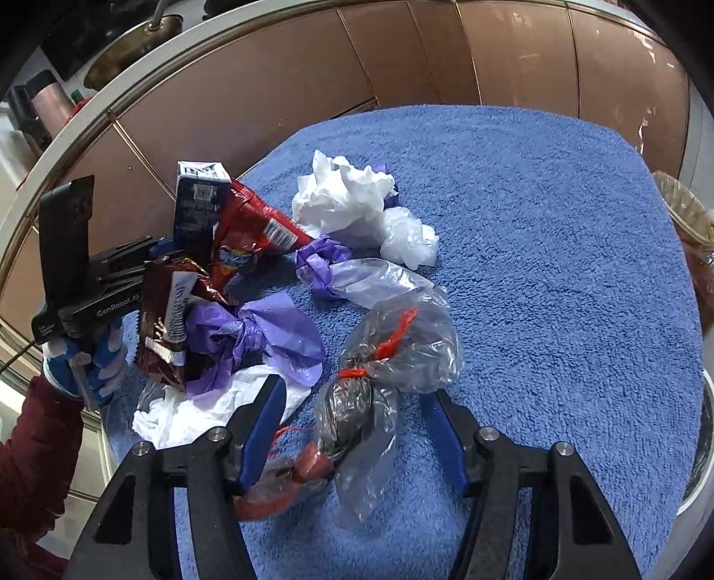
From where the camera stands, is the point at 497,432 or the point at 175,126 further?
the point at 175,126

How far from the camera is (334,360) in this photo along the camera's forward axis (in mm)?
159

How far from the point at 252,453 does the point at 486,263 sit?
162mm

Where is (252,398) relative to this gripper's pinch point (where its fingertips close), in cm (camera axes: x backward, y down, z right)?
(-1.6, 1.4, -5.9)

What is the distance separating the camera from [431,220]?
0.634 ft

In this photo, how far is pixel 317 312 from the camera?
0.183 metres

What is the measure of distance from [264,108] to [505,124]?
481mm

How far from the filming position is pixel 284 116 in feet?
1.609

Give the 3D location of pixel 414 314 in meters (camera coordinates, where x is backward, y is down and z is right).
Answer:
(-0.110, 0.002, 0.025)

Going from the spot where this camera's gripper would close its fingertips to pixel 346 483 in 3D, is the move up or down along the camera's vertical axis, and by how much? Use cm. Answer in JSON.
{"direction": "down", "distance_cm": 3.8}

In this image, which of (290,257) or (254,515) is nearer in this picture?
(254,515)

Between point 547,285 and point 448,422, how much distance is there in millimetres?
111

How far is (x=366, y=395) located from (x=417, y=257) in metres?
0.079

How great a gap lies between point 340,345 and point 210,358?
8.3 cm

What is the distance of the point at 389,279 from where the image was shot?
0.491 ft

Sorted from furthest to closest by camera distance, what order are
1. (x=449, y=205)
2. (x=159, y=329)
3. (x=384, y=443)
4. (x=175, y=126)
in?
(x=175, y=126)
(x=449, y=205)
(x=159, y=329)
(x=384, y=443)

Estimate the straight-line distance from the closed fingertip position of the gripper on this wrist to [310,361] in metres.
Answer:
0.035

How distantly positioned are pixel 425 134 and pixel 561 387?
0.997 ft

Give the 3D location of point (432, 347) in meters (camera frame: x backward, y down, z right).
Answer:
(-0.102, 0.014, 0.031)

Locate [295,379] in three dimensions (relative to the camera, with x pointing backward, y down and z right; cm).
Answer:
(-14.7, 3.8, -3.2)

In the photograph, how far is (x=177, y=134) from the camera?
37.0cm

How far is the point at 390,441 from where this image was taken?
10.2 cm

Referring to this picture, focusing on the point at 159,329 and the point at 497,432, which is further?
the point at 159,329

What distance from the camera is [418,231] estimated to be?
14.8 centimetres

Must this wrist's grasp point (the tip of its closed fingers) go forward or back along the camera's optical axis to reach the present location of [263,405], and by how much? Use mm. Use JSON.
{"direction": "back", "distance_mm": 39}

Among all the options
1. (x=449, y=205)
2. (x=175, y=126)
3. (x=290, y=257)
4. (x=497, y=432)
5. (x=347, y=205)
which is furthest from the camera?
(x=175, y=126)

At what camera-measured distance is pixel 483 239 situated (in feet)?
0.552
